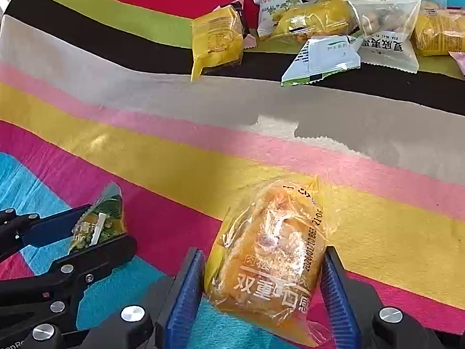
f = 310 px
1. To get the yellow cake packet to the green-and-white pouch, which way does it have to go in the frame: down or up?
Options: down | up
up
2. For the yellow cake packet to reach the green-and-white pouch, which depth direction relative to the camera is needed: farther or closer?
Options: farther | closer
farther
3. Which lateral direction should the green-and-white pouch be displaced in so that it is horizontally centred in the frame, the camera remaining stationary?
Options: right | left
left
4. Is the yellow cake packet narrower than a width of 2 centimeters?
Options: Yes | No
No
